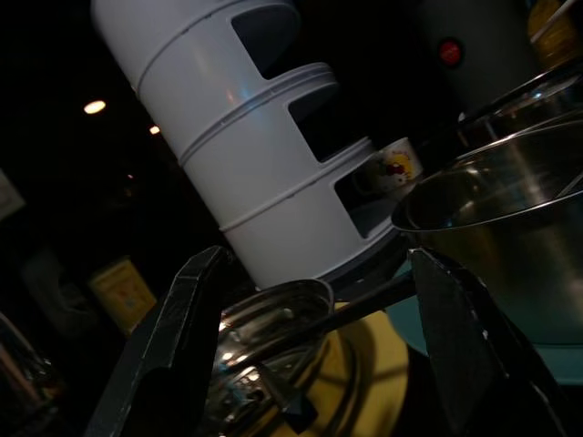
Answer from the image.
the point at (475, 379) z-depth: 7.1 centimetres
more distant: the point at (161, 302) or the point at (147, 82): The point at (147, 82)
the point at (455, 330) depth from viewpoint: 8.0 centimetres
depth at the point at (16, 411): 39.5 centimetres
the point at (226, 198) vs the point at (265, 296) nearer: The point at (265, 296)
